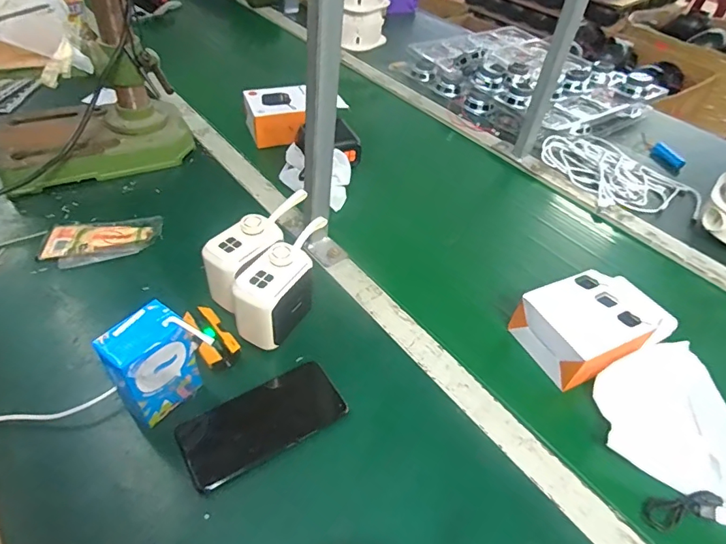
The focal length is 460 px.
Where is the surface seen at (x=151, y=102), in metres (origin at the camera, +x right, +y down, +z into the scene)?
(-0.358, -0.287, 0.776)

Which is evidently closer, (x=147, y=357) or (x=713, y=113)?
(x=147, y=357)

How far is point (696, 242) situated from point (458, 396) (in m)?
0.524

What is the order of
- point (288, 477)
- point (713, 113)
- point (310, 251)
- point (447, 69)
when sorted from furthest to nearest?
point (713, 113) > point (447, 69) > point (310, 251) > point (288, 477)

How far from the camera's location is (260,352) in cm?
51.7

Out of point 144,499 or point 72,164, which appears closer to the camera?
point 144,499

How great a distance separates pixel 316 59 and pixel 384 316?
297 millimetres

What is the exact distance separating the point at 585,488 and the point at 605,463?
0.231 ft

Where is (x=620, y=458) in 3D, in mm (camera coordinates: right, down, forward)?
(266, 193, 488)

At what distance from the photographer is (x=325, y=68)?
47.7cm

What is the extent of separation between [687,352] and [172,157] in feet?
2.625

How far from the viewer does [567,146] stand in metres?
0.874

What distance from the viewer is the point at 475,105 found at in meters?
0.988

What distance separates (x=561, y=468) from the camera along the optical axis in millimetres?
455

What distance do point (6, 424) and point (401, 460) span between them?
0.381m

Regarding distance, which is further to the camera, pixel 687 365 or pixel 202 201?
pixel 202 201

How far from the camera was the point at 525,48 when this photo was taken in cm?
117.9

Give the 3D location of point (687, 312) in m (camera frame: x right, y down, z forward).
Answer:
(0.478, 0.059, 0.697)

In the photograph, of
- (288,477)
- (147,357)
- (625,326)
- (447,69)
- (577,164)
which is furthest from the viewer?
(447,69)

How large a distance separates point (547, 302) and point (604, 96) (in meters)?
0.694

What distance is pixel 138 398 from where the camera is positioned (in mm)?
414

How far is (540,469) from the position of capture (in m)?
0.453

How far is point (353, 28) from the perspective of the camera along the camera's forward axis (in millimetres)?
1173
